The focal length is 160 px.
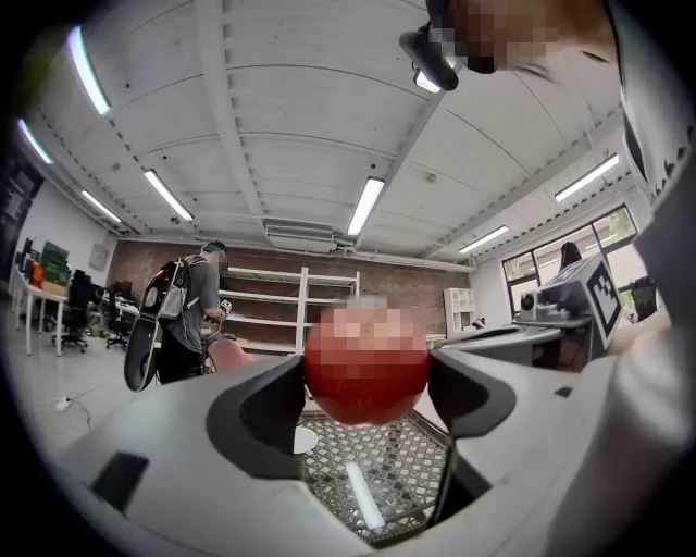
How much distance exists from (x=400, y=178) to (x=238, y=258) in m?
3.24

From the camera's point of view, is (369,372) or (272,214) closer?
(369,372)

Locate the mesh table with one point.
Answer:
(381, 479)

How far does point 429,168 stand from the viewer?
1660mm

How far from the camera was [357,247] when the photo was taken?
335.6 centimetres

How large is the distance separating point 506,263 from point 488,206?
261.1cm

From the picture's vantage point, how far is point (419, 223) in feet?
9.26

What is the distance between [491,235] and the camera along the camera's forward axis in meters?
2.48

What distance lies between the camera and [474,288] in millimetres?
4418

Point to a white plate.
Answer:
(303, 440)

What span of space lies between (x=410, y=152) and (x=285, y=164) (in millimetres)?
1374

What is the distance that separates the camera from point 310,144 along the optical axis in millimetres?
1369

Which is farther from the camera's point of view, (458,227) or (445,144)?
(458,227)

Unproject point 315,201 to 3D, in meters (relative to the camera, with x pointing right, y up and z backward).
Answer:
(-0.635, 1.111, -2.257)

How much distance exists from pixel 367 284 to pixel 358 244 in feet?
2.96

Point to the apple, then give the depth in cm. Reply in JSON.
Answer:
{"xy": [365, 366], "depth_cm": 9.8}

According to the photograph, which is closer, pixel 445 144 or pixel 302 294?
pixel 445 144

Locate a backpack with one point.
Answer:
[176,312]

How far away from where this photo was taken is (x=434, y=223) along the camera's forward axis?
9.208 feet

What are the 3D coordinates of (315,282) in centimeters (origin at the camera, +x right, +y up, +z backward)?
(-79.9, -9.6, -298.8)

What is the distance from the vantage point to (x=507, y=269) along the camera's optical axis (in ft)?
11.97
